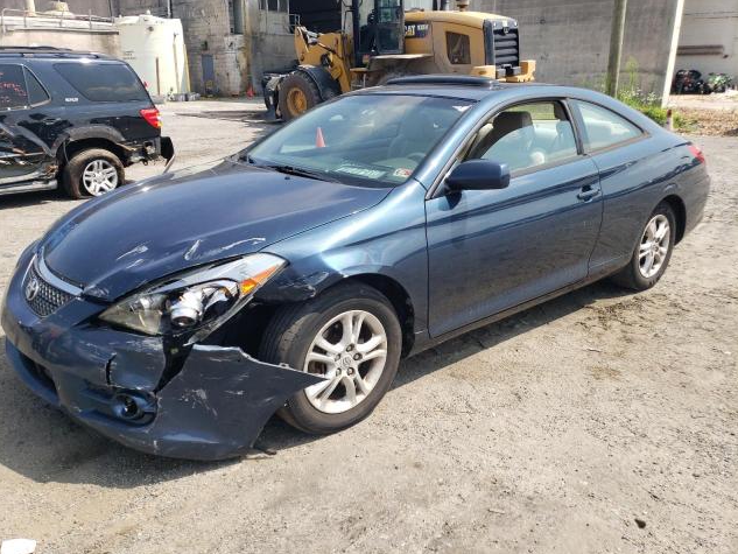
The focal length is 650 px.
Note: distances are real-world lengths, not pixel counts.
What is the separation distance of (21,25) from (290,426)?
25.8 m

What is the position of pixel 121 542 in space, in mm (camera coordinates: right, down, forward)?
(-935, 1006, 2444)

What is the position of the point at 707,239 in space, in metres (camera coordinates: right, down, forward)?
(3.36, -0.37, 6.42)

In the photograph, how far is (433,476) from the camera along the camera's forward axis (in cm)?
285

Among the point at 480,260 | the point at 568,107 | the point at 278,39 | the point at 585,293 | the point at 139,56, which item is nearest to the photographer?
the point at 480,260

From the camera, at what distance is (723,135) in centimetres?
1396

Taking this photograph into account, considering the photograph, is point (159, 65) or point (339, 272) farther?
point (159, 65)

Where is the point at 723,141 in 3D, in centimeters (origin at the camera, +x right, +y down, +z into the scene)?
(706, -269, 1288)

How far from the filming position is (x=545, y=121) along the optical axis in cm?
414

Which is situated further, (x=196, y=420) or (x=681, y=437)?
(x=681, y=437)

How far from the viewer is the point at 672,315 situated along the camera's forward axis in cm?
466

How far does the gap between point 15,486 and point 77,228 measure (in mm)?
1303

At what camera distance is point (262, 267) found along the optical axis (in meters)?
2.78

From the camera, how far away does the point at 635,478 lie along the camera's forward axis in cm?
287

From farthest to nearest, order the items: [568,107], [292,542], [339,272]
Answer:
[568,107]
[339,272]
[292,542]

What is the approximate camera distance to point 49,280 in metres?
2.98

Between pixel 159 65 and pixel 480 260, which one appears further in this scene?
pixel 159 65

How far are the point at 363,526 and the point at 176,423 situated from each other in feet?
2.84

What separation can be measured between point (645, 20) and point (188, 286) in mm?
20184

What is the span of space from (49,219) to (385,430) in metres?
5.47

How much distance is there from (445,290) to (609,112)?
7.09 feet

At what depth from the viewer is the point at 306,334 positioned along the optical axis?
286 cm

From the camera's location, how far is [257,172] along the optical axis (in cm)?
380
